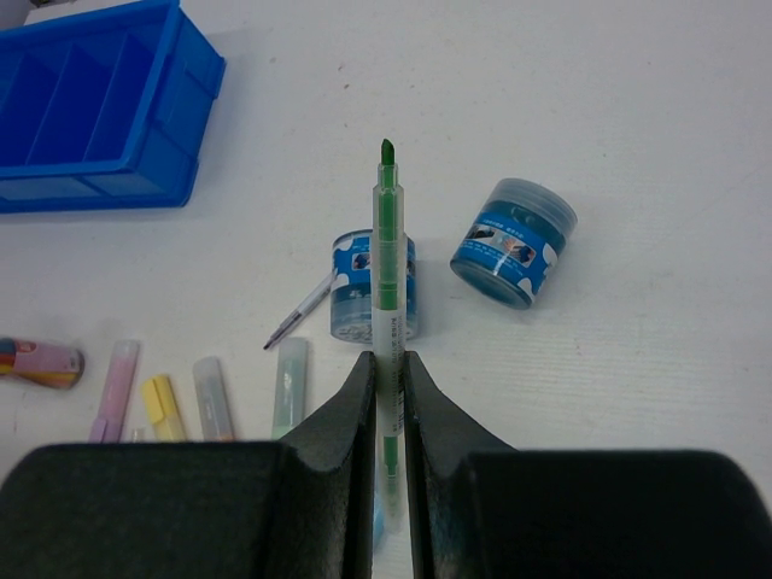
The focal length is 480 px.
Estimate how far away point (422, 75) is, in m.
0.448
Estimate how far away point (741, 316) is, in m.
0.309
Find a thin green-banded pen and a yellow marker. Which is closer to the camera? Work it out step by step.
Thin green-banded pen: pixel (387, 241), depth ≈ 12.5 cm
Yellow marker: pixel (157, 391), depth ≈ 41.5 cm
Comparison: 12.5 < 41.5
Closer: thin green-banded pen
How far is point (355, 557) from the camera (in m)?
0.062
